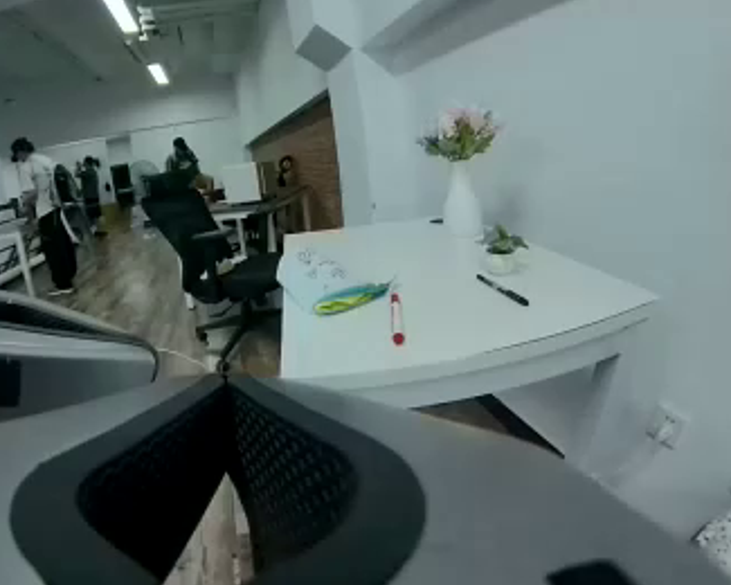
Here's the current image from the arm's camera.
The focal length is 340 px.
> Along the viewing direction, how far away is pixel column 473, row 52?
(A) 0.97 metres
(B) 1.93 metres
A
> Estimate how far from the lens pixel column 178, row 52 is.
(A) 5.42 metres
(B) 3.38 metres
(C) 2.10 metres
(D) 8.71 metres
B
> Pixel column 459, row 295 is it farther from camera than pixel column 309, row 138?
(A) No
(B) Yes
A
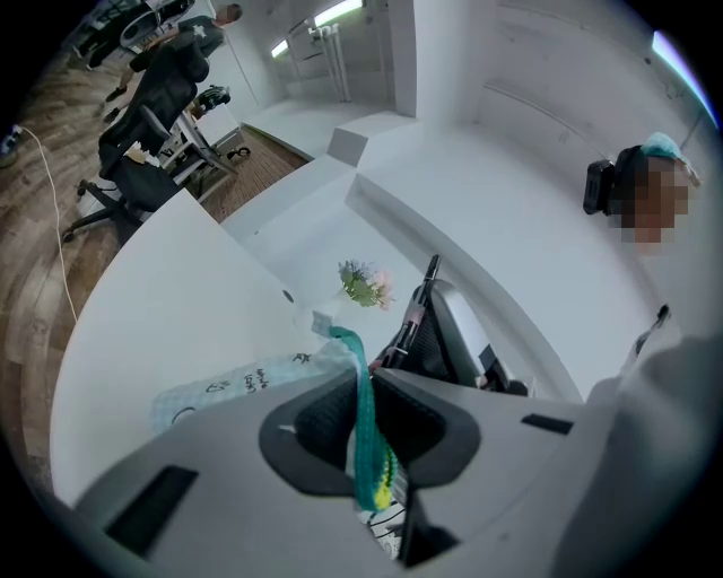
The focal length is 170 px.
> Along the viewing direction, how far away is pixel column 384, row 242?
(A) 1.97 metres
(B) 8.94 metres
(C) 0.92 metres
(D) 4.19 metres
C
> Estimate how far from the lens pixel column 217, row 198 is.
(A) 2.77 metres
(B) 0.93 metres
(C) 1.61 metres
C
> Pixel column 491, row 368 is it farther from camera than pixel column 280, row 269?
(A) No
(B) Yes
A
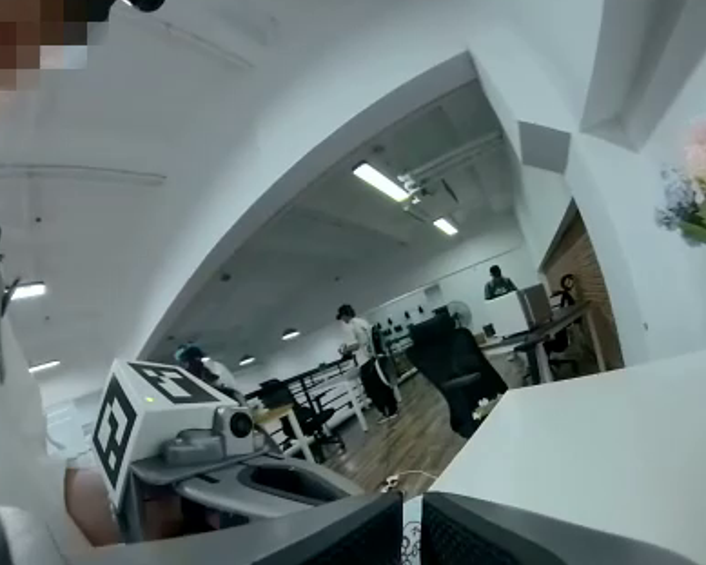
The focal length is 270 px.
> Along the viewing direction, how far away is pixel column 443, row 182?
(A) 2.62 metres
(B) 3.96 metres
B
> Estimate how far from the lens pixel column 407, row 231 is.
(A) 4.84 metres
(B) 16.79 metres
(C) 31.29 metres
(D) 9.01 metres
A
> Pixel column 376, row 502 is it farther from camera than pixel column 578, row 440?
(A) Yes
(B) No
B
